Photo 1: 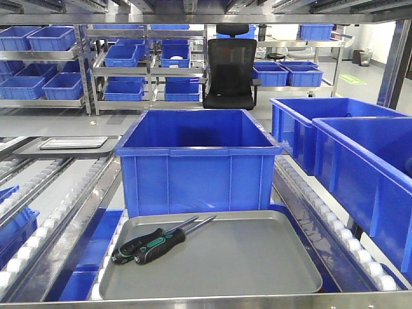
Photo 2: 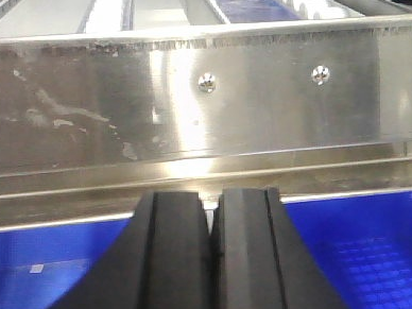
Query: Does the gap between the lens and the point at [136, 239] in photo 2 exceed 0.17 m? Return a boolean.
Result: false
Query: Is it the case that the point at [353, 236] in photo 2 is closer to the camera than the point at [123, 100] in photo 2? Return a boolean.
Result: false
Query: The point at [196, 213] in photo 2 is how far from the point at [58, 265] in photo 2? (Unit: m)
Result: 0.886
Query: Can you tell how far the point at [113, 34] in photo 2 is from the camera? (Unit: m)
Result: 0.228
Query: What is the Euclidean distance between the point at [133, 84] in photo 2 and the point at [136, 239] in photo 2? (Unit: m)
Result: 0.151
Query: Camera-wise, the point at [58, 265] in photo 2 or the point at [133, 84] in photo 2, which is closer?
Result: point at [133, 84] in photo 2
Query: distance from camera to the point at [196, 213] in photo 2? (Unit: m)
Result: 0.103
